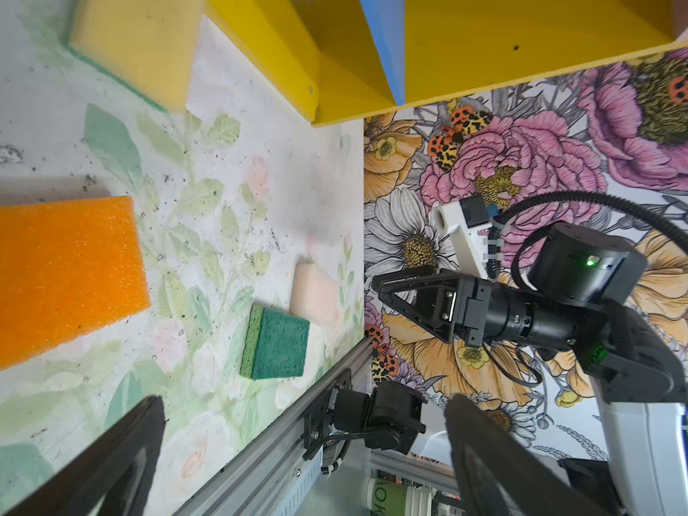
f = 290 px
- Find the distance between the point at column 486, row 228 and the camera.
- Roughly 13.0 in.
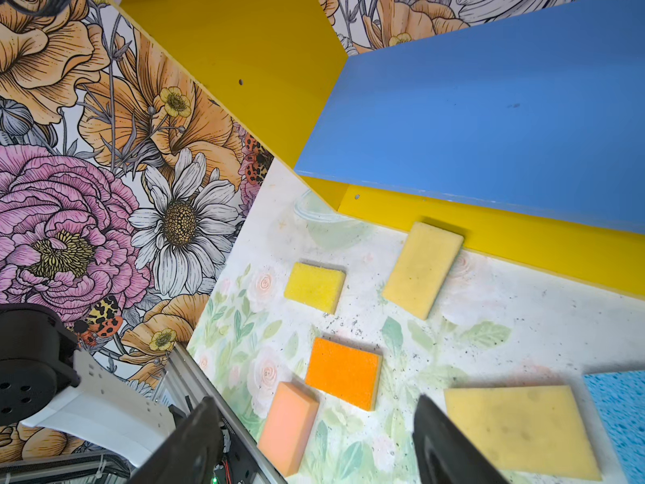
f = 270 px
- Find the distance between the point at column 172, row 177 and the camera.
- Roughly 24.9 in.
